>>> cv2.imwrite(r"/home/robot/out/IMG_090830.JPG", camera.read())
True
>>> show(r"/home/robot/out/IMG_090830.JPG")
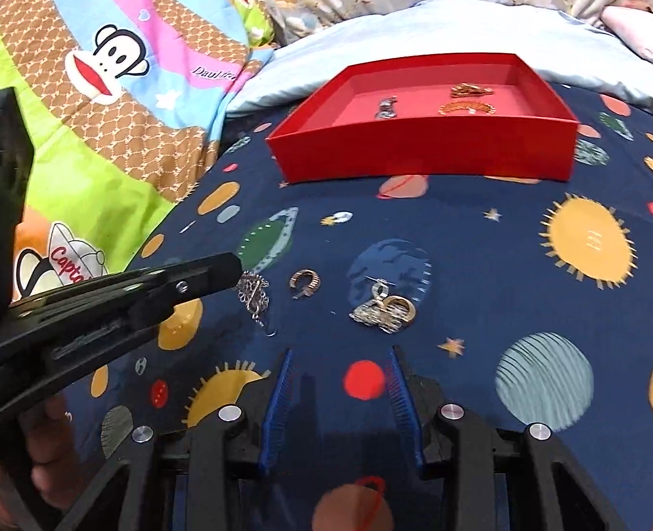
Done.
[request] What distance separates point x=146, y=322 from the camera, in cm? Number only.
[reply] 8.9
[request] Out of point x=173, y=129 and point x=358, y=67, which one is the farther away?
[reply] point x=173, y=129
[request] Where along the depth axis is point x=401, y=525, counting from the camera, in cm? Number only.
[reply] 8.3
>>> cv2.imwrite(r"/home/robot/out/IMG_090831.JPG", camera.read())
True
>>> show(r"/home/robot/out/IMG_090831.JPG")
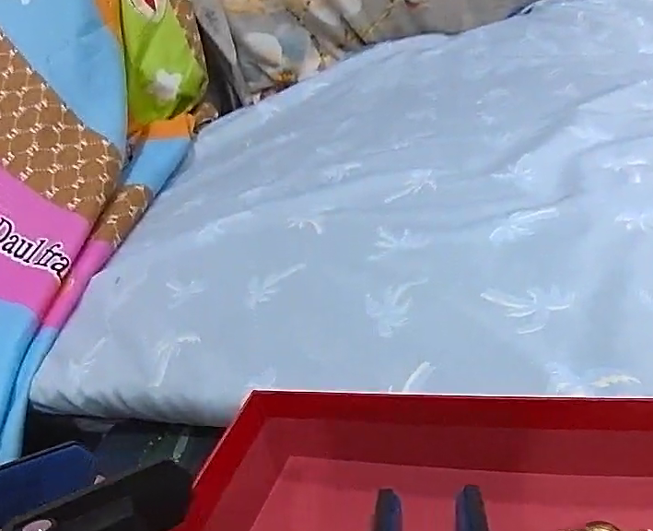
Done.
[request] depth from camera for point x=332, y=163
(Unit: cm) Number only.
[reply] 57.1
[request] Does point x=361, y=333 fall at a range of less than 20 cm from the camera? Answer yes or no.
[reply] No.
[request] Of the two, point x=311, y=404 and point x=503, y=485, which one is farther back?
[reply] point x=311, y=404
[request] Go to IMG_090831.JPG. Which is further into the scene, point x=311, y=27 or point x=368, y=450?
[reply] point x=311, y=27
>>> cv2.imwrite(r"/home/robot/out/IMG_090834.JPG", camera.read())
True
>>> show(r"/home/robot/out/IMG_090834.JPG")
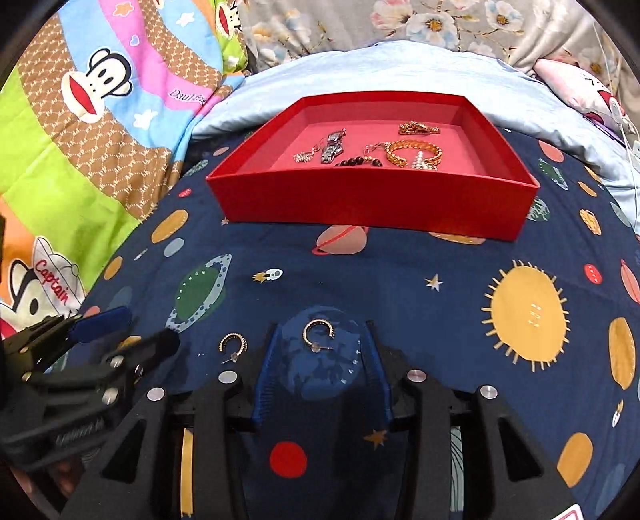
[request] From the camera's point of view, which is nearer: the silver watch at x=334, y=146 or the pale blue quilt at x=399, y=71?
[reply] silver watch
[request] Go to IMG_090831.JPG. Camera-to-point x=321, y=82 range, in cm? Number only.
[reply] 87.7
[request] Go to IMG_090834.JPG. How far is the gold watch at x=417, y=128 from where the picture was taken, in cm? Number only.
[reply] 25.8
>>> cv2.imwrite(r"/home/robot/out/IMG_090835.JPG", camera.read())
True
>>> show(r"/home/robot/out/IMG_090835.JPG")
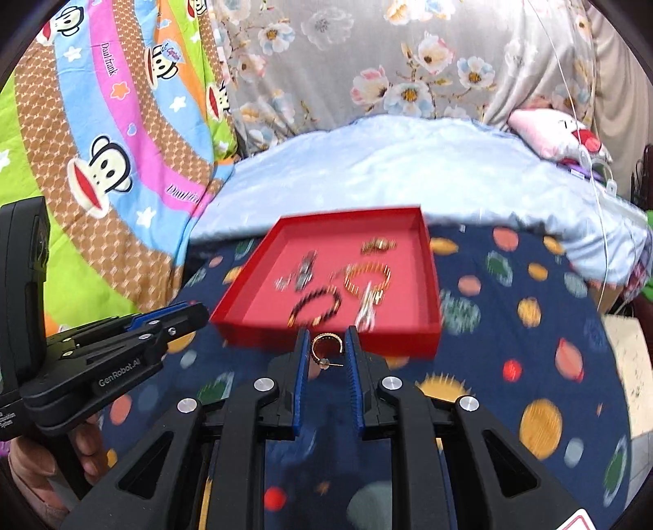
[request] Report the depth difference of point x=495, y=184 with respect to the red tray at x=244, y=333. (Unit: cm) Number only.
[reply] 17.0
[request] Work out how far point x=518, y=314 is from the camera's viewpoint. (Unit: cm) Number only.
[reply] 23.0
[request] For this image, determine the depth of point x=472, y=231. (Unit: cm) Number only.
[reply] 35.3
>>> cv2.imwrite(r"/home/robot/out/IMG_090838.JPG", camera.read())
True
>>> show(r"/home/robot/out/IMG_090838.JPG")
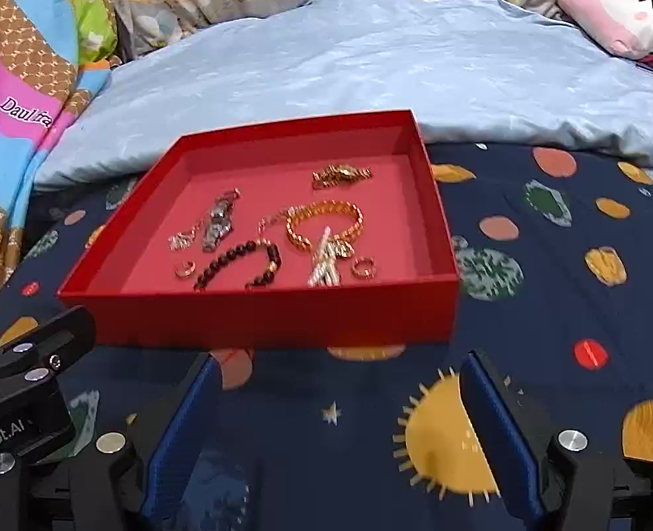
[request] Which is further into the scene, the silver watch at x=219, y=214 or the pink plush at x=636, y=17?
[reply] pink plush
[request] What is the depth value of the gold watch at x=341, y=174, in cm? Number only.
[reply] 36.1
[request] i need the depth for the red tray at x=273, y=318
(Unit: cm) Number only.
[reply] 21.2
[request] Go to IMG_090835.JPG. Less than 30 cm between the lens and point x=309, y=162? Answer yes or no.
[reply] No.
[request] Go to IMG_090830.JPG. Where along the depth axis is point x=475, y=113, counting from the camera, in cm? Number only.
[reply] 25.7
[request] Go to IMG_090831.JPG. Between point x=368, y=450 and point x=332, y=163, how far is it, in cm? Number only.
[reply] 35.9
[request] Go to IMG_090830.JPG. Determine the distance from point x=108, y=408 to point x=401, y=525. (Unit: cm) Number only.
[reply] 22.3
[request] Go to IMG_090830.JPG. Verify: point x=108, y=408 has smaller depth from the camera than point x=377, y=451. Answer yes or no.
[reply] No.
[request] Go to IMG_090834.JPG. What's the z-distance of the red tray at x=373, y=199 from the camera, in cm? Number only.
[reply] 15.3
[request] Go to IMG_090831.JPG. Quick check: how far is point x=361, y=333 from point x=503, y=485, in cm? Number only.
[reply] 11.9
